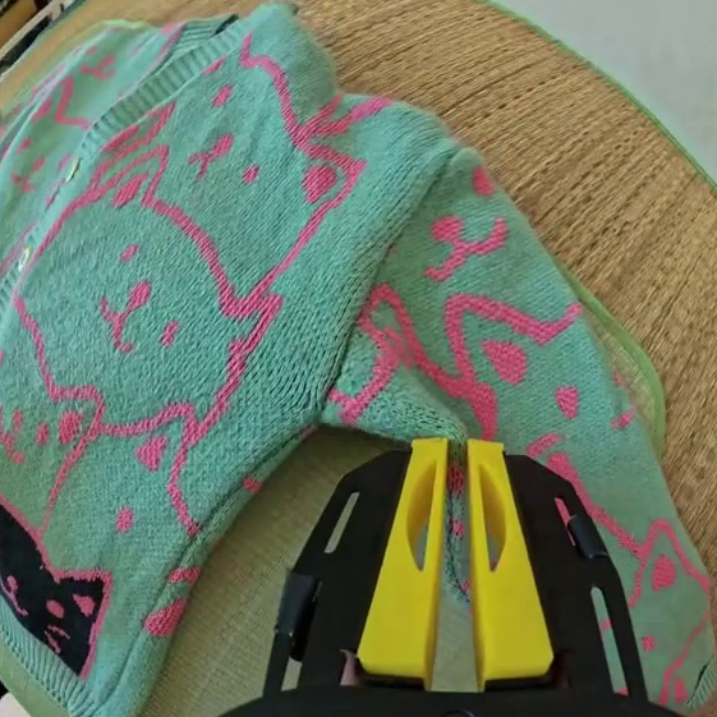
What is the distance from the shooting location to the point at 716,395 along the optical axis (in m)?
0.204

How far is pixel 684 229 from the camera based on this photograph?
0.236m

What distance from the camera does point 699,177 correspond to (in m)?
0.246

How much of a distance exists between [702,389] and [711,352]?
38 millimetres

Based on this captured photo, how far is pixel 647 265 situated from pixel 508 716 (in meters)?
0.322

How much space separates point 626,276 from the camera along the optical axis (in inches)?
9.01

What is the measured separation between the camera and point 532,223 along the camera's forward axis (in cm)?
23.9

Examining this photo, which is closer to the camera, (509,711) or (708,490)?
(509,711)

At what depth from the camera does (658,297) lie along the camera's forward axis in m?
0.224

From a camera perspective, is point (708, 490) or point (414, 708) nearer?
point (414, 708)

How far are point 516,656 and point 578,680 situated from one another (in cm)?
1.3

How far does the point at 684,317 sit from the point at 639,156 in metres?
0.167

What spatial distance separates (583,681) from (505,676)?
1.5 cm

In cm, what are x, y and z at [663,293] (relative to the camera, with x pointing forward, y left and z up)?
(22.4, -24.0, 7.1)

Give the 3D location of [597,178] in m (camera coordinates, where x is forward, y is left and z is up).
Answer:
(0.247, -0.185, 0.168)

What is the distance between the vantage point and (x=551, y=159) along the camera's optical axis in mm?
251

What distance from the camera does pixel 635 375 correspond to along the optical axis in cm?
21.0

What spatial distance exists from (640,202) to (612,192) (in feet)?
0.103

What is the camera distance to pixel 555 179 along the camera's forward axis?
0.247 m

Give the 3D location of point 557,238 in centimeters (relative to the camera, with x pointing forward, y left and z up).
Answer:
(23.7, -14.0, 9.7)
